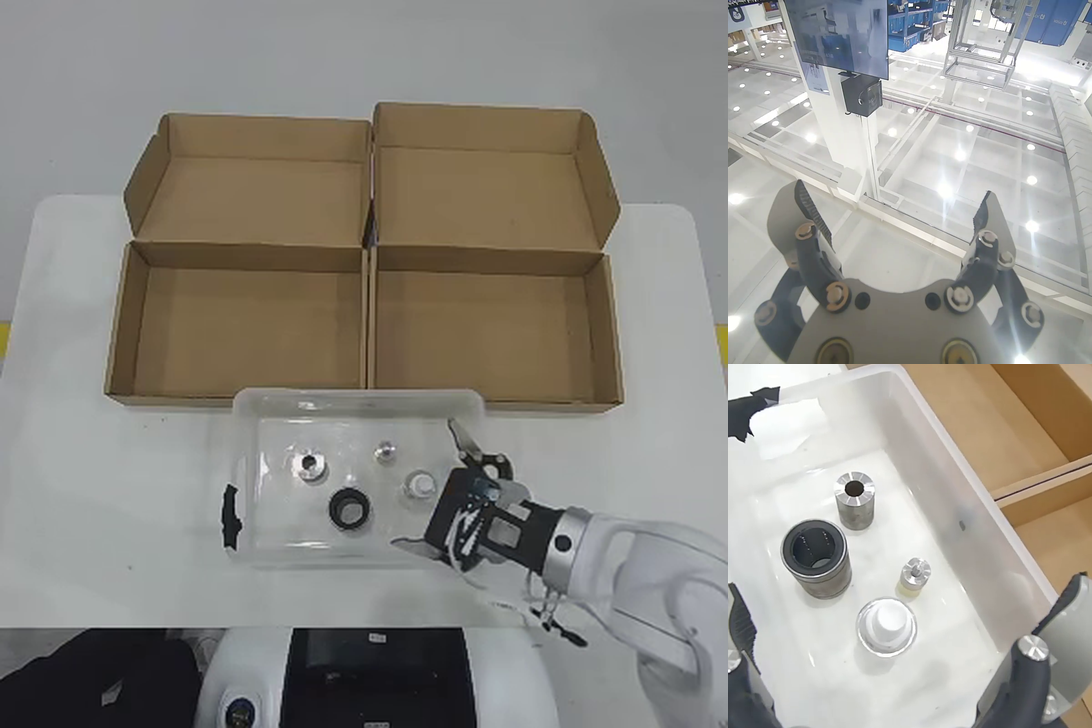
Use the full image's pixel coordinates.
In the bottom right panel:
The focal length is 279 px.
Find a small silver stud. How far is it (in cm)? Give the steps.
Location: (915, 572)
Edge pixels: (900, 571), (924, 586)
Size in pixels = sqrt((924 - 900)^2 + (586 - 571)^2) = 28 px
Physical size: about 2.4 cm
Distance from the camera = focal length * physical size / size in pixels = 279 * 2.4 / 28 = 23.9 cm
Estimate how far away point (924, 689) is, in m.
0.250
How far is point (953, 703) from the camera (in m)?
0.246
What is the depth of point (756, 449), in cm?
26.4
